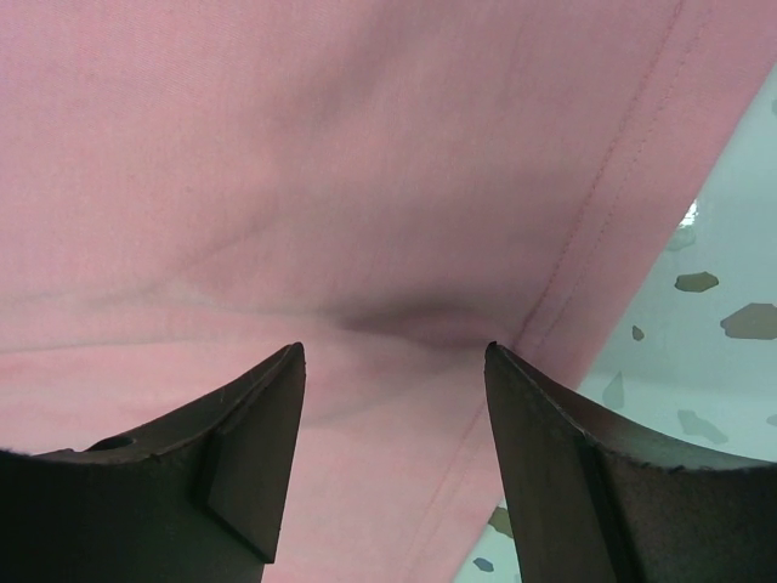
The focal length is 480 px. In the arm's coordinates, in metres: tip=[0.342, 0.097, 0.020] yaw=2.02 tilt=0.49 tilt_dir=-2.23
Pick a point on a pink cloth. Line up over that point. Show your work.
Pink cloth: pixel (397, 185)
Going straight down, the gripper lands at: (402, 338)
Gap right in the image ≈ -0.001 m
Gap up in the image ≈ 0.051 m
Image right, in the arm's axes = (cos(yaw), sin(yaw)) = (cos(2.02), sin(2.02)) = (-0.434, 0.901)
Image up, in the arm's axes = (-sin(yaw), cos(yaw)) = (-0.901, -0.434)
Move = gap right × image right + gap up × image up = -0.001 × (-0.434, 0.901) + 0.051 × (-0.901, -0.434) = (-0.046, -0.023) m
Target = tip + move = (0.342, 0.097) + (-0.046, -0.023) = (0.296, 0.074) m
Distance to move = √((-0.046)² + (-0.023)²) = 0.051 m
Lined up before the move (within 0.02 m)? 0.051 ≥ 0.02, so no
